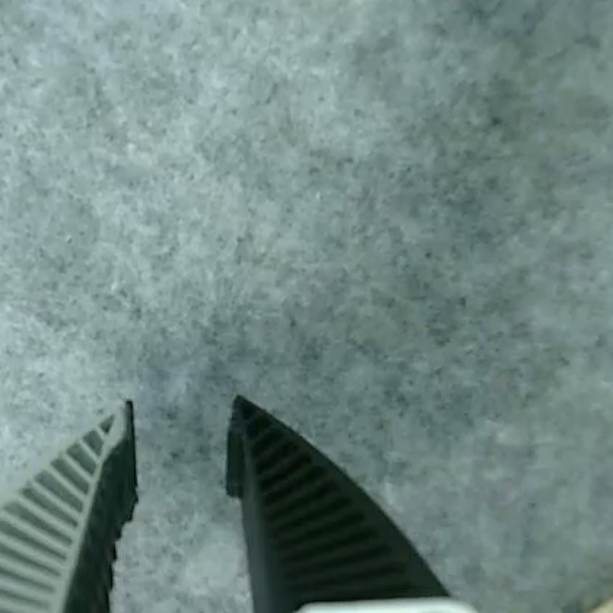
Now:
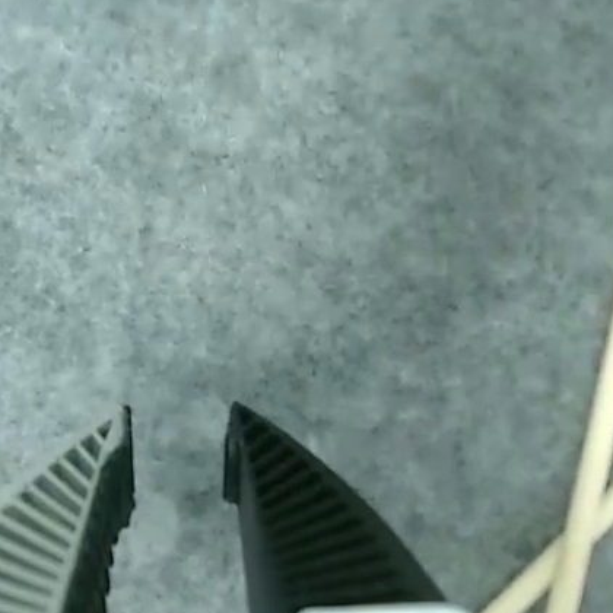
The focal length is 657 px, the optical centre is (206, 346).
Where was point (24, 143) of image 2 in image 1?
[113, 113]
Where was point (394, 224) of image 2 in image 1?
[523, 262]
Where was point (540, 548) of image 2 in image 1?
[590, 607]
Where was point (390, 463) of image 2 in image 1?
[461, 513]
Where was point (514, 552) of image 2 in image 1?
[562, 607]
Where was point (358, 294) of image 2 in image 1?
[466, 335]
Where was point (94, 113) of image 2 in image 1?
[201, 85]
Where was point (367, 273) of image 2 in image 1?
[480, 313]
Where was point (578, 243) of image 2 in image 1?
out of view
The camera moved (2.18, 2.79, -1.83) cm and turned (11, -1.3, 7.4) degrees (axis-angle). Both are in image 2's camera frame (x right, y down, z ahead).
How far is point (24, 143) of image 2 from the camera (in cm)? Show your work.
In image 1: (113, 113)
Lens distortion: small
Without the rotation = (113, 113) rotated by (-11, 1.3, -7.4) degrees = (112, 260)
Disparity in y = 260 - 143 = 117 px
Pixels from centre = 260 - 346 = -86 px
Depth = (focal length · move down - pixels from centre · move ahead) / disparity = (657 · 2.79 - (-86) · (-1.83)) / 117 = (1833.03 - 157.38) / 117 = 1675.65 / 117 = 14.3 cm
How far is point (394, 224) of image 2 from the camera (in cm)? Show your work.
In image 1: (523, 262)
Lens distortion: small
Without the rotation = (523, 262) rotated by (-11, 1.3, -7.4) degrees = (532, 347)
Disparity in x = 532 - 394 = 138 px
Pixels from centre = 532 - 206 = 326 px
Depth = (focal length · move right - pixels from centre · move ahead) / disparity = (657 · 2.18 - 326 · (-1.83)) / 138 = (1432.26 - (-596.58)) / 138 = 2028.84 / 138 = 14.7 cm
